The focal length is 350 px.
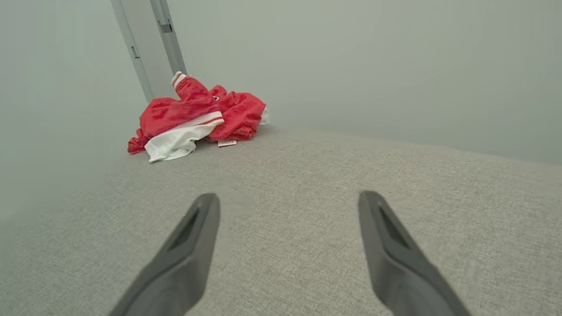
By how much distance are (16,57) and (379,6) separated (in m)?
0.76

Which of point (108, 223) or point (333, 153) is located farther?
point (333, 153)

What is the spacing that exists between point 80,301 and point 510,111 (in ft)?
2.22

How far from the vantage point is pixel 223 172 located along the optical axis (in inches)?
16.75

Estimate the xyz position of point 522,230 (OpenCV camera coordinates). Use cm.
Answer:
(18.5, 5.5, 26.5)

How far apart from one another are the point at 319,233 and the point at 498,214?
147mm

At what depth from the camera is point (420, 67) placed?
664mm

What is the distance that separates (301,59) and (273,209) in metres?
0.55

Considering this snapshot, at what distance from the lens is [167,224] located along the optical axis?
34.7cm

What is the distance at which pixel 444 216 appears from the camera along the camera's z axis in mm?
292

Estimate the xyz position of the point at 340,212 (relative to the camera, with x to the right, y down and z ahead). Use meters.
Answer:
(0.054, 0.050, 0.316)

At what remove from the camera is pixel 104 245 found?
1.113 feet

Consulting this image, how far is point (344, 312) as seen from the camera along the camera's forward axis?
8.85 inches

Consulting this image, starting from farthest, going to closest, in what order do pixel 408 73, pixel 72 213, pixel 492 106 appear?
1. pixel 408 73
2. pixel 492 106
3. pixel 72 213

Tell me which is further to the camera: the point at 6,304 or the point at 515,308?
the point at 6,304

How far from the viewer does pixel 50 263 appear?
0.34 m

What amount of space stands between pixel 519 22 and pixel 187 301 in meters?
0.65

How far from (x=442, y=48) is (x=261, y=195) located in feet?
1.52

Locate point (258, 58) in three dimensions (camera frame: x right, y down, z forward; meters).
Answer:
(-0.054, -0.248, 0.885)

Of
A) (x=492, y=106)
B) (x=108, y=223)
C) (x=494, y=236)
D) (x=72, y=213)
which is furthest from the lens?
(x=492, y=106)

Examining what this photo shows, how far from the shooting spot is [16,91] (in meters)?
0.76

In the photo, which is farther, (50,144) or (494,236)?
(50,144)

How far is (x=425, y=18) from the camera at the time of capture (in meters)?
0.62
